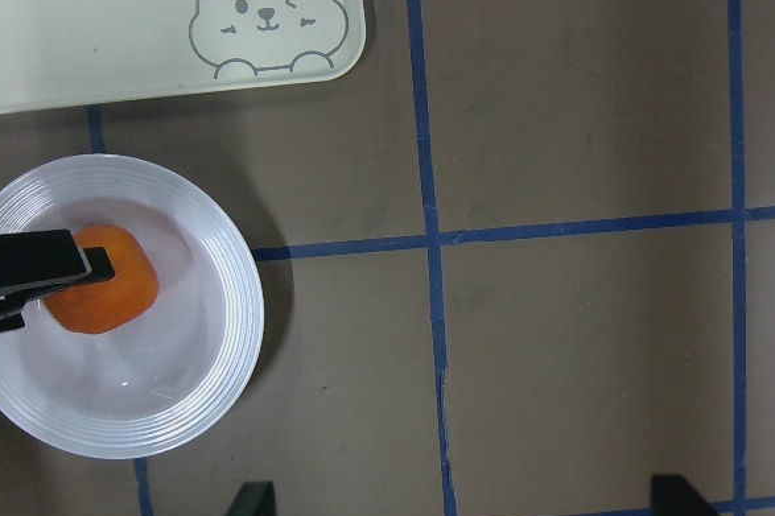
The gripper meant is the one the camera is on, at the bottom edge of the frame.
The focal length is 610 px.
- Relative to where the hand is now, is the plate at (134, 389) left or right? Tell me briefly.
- From what I can see, left.
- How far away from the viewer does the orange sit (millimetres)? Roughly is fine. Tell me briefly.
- That's 400 millimetres.
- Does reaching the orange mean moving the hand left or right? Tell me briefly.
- For the orange, it's left.
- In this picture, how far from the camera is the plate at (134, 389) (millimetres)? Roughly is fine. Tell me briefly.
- Roughly 470 millimetres.
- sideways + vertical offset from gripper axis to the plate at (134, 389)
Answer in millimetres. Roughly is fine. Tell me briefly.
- Go 229 millimetres left and 63 millimetres down.
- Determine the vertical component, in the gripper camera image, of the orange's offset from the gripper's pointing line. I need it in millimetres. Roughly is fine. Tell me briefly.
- 10 millimetres up relative to the gripper axis.
